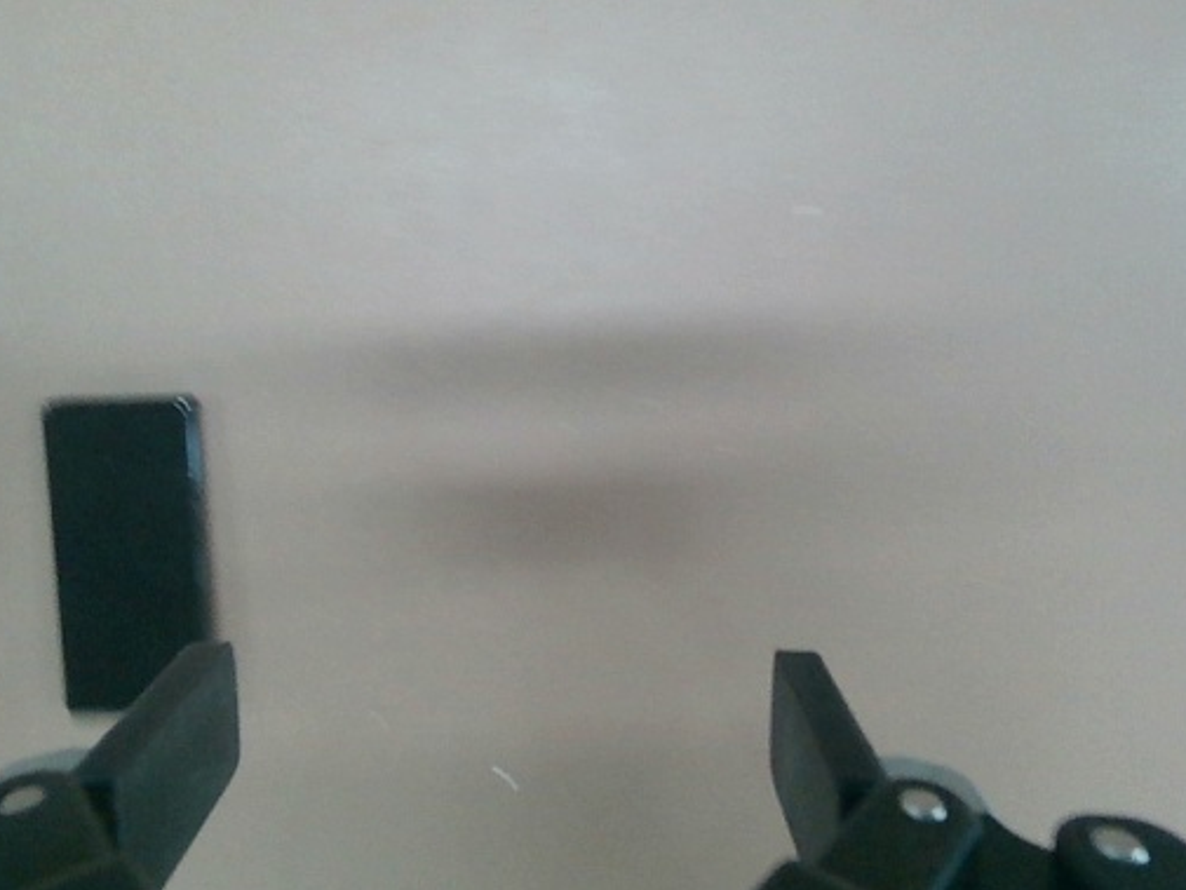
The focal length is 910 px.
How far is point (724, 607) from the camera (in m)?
0.445
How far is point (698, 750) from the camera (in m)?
0.454
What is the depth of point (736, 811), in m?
0.458
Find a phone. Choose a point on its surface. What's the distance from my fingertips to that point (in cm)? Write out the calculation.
Where the fingertips would meet: at (514, 670), depth ≈ 16.4 cm
Phone: at (123, 454), depth ≈ 43.0 cm
Forward = object depth - fingertip depth = 43.0 - 16.4 = 26.6 cm
Right of the fingertips ≈ -20.4 cm
Down from the fingertips ≈ -0.5 cm
Distance = √(forward² + right² + down²) = √(26.6² + (-20.4)² + (-0.5)²) = 33.5 cm
